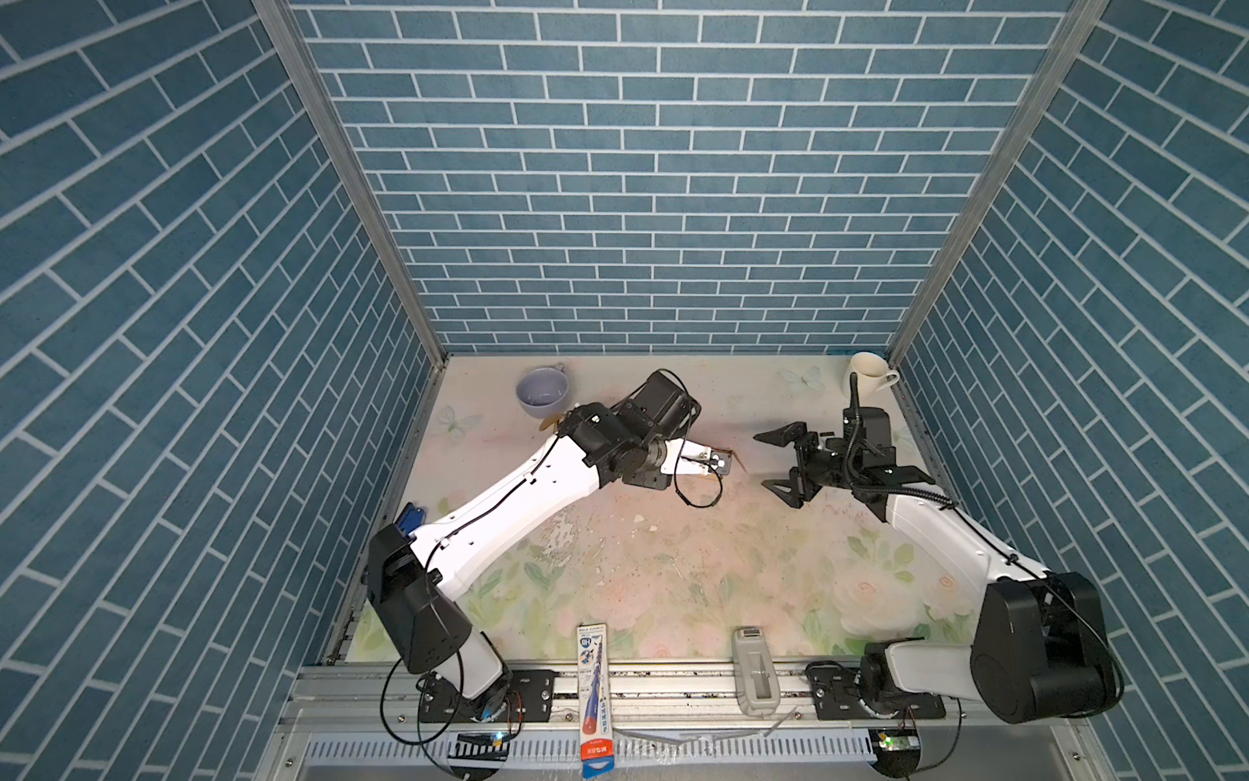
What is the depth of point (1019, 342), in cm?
86.4
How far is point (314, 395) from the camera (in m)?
0.810
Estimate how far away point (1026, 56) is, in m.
0.778
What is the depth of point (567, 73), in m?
0.787
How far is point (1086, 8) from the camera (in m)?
0.710
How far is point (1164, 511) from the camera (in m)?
0.617
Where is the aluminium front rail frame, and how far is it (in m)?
(676, 721), 0.736 m
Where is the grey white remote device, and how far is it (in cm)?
(757, 689), 71.9 cm
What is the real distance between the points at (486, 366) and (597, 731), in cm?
85.4
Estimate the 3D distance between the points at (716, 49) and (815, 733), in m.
1.070
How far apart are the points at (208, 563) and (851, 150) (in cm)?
118.4
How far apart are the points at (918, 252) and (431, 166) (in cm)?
102.6
